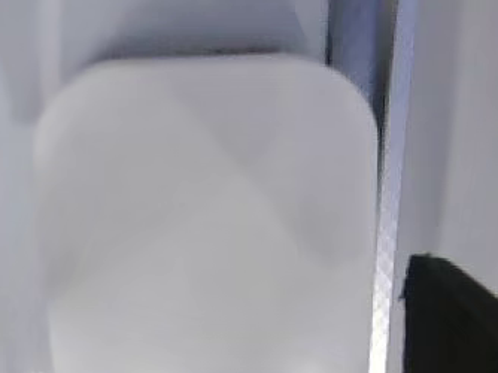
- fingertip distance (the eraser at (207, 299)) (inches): 0.5
